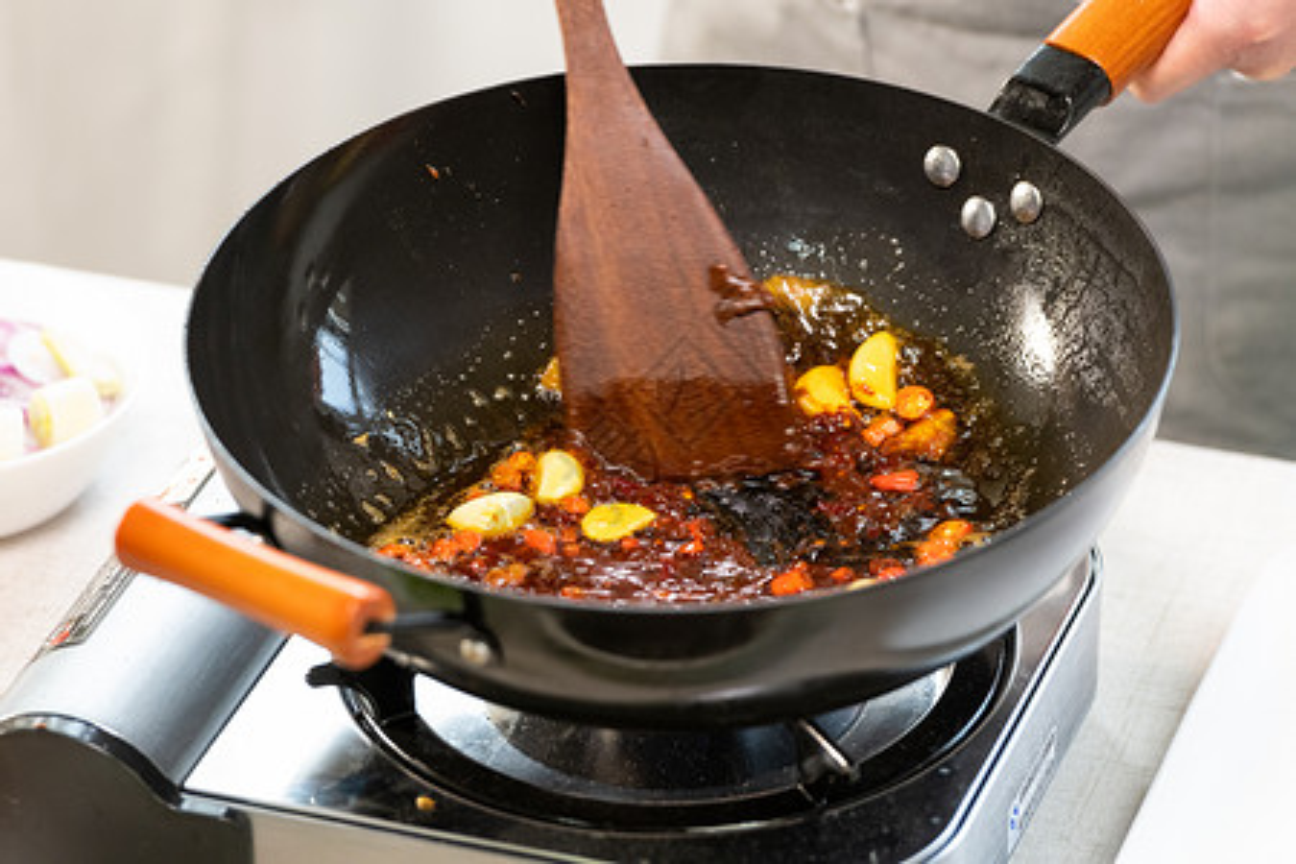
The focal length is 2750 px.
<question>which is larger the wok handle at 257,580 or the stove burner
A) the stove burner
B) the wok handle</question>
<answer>A</answer>
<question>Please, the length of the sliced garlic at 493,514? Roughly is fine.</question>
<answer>3 cm</answer>
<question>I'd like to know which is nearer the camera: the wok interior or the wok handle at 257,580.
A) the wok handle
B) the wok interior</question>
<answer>A</answer>
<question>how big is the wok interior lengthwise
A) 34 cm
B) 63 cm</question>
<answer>A</answer>
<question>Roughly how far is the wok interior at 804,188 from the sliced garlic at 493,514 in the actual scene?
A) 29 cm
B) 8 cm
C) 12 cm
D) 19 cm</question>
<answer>D</answer>
